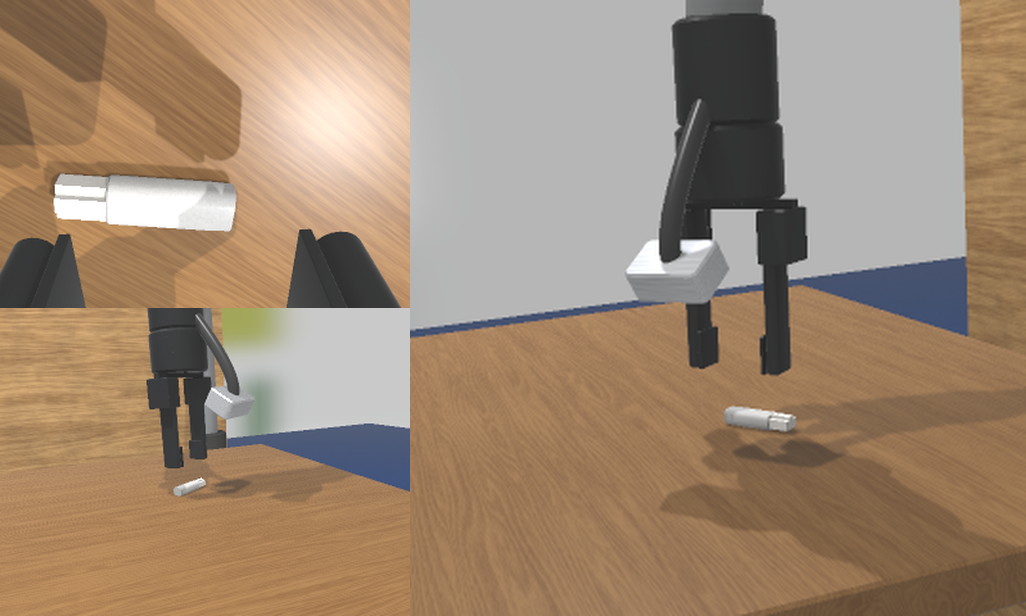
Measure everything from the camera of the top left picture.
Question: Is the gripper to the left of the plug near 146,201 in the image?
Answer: nope

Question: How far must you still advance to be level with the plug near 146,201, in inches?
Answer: About 1.2 inches along the axis.

